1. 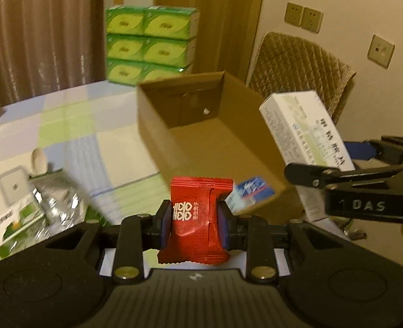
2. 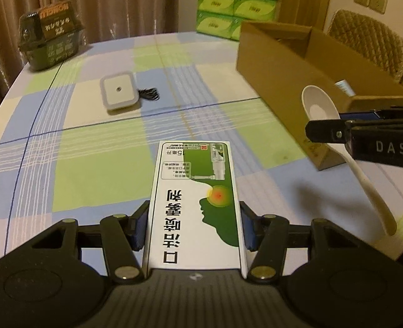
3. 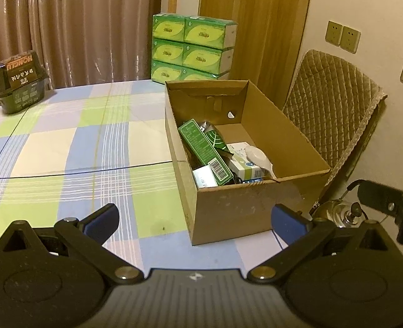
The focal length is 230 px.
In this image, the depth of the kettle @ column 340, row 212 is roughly sixty centimetres.
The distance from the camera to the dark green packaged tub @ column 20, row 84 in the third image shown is fifty-one centimetres.
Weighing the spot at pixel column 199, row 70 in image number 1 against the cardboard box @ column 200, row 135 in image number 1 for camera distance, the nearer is the cardboard box @ column 200, row 135 in image number 1.
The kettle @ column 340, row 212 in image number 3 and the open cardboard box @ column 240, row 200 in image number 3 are fifty centimetres apart.
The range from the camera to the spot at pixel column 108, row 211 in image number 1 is thirty-five centimetres.
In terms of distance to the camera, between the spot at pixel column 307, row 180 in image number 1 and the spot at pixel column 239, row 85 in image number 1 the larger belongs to the spot at pixel column 239, row 85 in image number 1.
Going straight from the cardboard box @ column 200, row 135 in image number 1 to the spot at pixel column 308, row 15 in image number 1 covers sixty-four centimetres.
